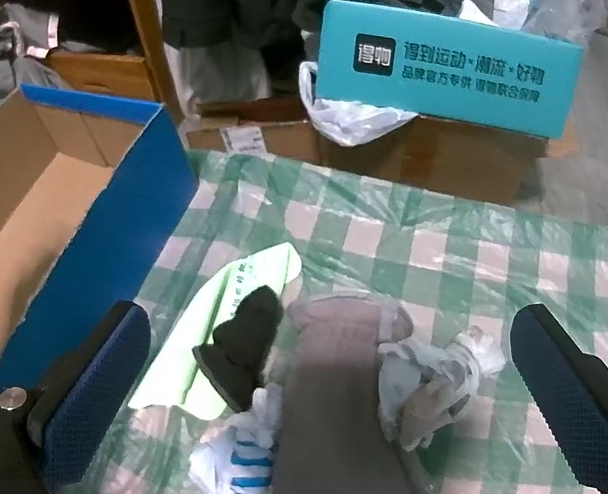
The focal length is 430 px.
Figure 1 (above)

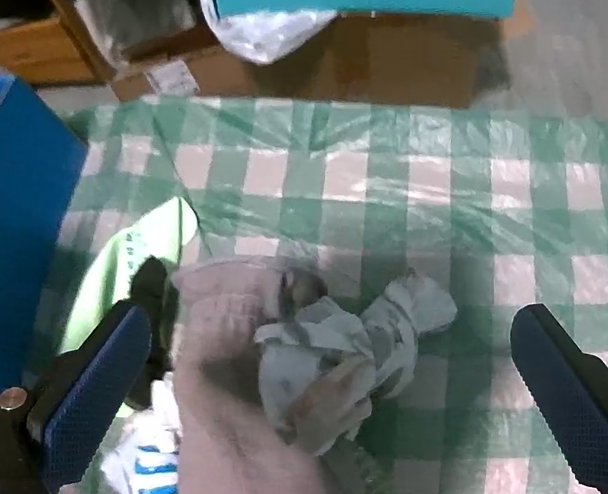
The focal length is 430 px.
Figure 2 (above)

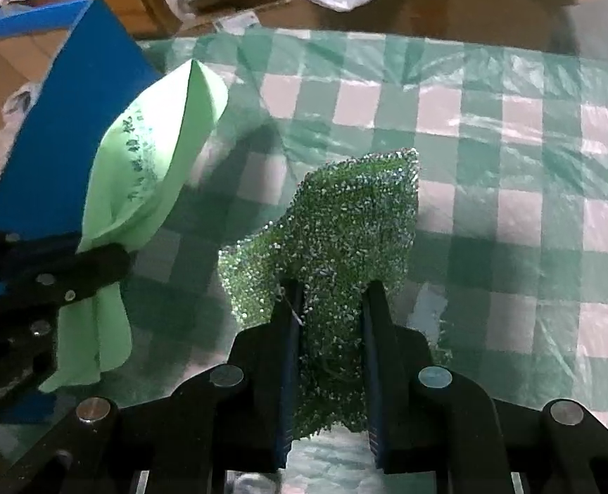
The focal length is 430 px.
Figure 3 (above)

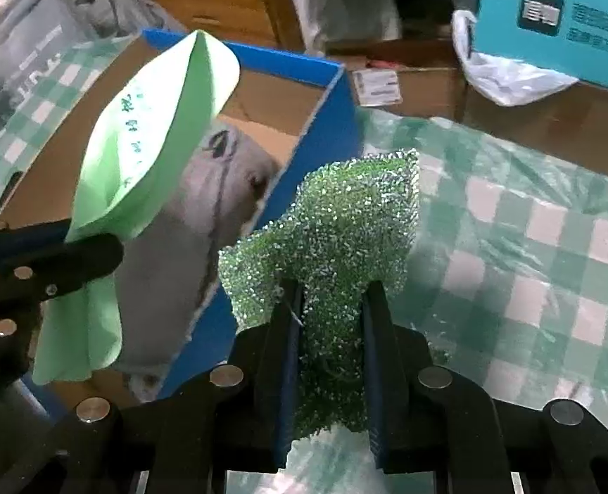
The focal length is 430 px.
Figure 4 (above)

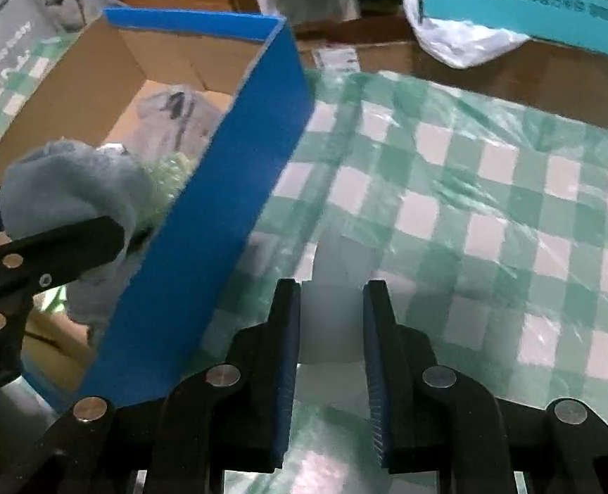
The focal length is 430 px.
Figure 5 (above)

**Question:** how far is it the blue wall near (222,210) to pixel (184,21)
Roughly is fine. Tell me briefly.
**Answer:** approx 18 cm

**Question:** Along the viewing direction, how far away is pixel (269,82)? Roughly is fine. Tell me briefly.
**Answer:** 30 cm or so.

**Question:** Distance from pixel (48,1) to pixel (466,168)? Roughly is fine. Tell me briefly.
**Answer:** My estimate is 99 cm.

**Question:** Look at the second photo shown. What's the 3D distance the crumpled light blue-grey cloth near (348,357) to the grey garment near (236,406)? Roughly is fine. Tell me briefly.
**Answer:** Straight line: 7 cm.

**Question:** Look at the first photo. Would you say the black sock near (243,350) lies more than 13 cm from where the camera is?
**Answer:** yes

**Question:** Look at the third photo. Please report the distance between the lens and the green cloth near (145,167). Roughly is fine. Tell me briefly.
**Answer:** Roughly 19 cm from the viewpoint.

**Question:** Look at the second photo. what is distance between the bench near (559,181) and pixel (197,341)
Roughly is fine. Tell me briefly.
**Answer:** About 27 cm.

